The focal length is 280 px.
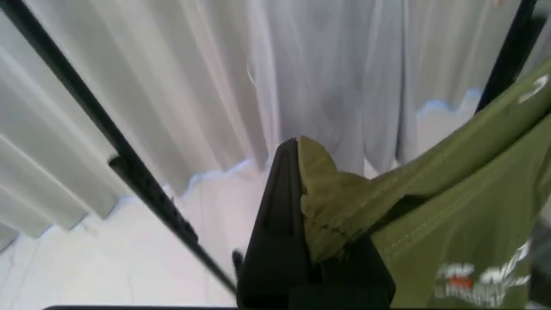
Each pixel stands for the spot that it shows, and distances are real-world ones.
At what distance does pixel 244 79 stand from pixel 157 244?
770mm

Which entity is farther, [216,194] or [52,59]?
[216,194]

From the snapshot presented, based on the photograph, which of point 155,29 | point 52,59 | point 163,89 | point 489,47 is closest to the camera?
point 52,59

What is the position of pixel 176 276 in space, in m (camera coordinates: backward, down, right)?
(-1.057, 0.460, -0.368)

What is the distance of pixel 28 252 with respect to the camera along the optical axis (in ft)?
4.134

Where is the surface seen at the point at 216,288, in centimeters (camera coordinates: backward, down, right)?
(-100.0, 47.7, -20.6)

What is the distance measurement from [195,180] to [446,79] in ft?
4.303

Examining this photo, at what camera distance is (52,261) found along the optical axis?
120.6cm

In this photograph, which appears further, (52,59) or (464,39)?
(464,39)

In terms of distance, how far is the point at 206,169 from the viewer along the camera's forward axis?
138.8 centimetres

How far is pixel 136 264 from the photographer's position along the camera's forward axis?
1.122 metres

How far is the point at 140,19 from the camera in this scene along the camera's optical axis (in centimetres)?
87.9

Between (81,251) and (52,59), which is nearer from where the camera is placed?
(52,59)

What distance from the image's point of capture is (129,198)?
1.375m

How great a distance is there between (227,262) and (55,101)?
2.764 ft

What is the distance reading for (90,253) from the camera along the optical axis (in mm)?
1198

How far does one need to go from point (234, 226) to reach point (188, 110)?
0.512 metres

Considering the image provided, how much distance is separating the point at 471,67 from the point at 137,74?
1438 mm

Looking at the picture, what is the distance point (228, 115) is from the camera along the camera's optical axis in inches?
47.95

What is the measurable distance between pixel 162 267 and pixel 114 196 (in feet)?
1.581

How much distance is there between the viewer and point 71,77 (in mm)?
355

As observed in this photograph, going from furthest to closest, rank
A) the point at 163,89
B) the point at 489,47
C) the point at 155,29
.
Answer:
the point at 489,47, the point at 163,89, the point at 155,29

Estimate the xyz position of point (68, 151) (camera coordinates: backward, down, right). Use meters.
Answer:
(-1.124, -0.015, -0.832)
